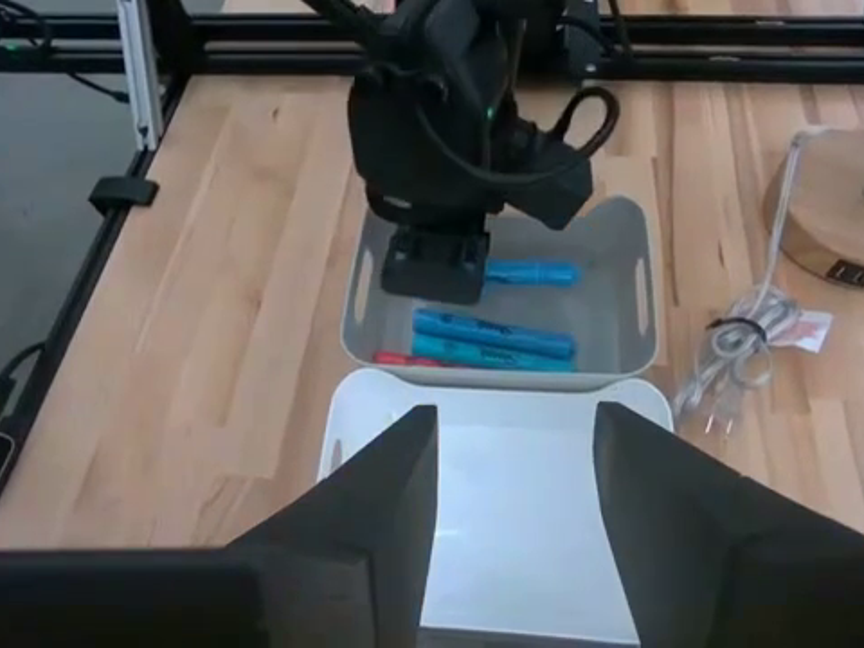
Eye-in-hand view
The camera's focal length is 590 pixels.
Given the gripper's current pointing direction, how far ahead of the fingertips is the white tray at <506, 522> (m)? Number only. 0.214
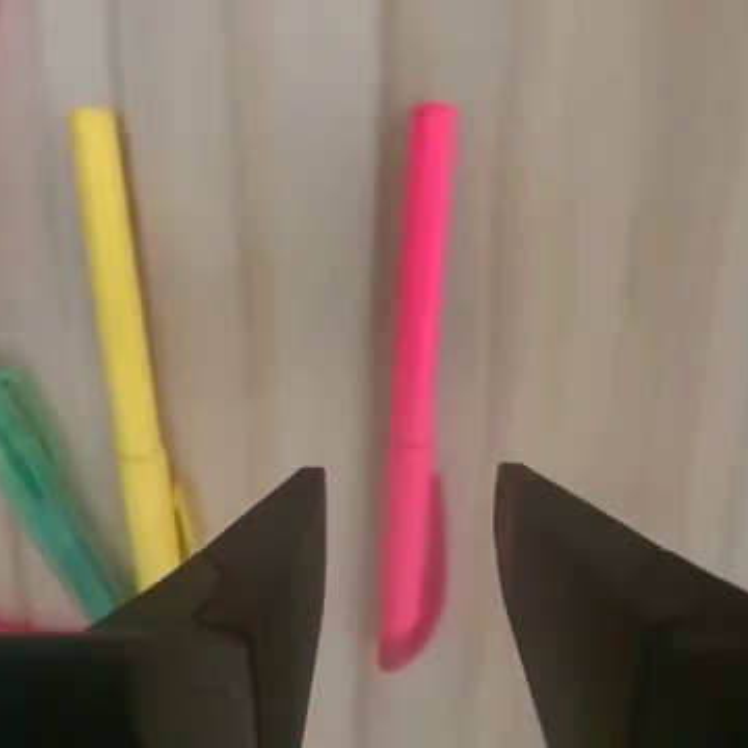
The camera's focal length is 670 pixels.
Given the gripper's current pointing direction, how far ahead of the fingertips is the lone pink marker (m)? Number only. 0.053
